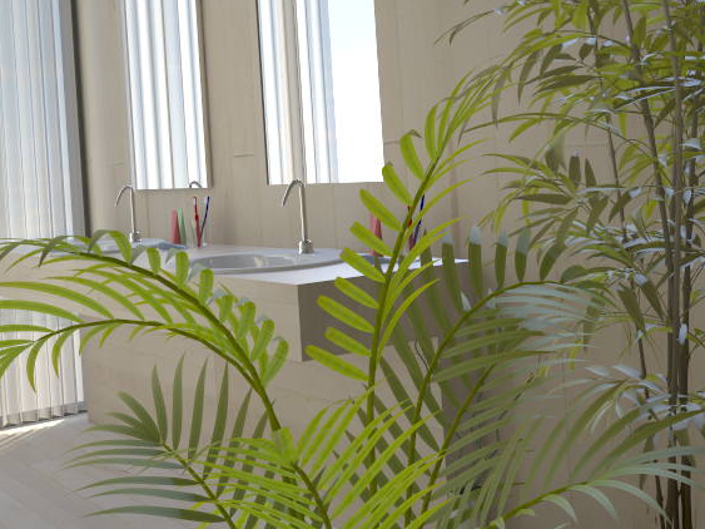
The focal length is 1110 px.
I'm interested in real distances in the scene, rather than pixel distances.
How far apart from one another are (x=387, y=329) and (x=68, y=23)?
3.87m

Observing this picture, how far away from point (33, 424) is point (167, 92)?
1.64 metres

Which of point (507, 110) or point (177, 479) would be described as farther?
point (507, 110)

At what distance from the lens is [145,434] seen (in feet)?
4.67

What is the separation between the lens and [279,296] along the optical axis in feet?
8.53

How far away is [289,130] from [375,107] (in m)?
0.47

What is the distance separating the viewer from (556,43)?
1493 millimetres

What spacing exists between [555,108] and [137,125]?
2.29 m

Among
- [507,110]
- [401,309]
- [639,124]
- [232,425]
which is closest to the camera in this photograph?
[401,309]

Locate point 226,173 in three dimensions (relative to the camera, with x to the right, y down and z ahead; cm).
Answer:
(-44, -32, 387)

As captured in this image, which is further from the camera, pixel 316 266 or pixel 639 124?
pixel 316 266

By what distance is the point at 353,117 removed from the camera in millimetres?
3205

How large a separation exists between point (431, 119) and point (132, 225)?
3.30 m

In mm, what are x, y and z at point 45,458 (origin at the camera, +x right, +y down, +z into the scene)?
(-1152, 721, 4249)

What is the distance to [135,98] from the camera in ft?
14.3

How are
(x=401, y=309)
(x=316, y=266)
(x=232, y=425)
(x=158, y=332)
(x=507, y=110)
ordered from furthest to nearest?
(x=158, y=332) > (x=232, y=425) > (x=316, y=266) > (x=507, y=110) > (x=401, y=309)

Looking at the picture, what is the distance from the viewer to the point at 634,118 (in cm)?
235

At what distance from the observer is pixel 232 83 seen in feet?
12.4

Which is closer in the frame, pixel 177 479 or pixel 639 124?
pixel 177 479

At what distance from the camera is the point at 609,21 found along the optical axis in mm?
2373

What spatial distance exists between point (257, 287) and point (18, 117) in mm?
2357

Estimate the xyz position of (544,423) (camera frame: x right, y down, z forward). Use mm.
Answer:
(457, 375, 2692)

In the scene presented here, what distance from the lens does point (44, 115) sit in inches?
184
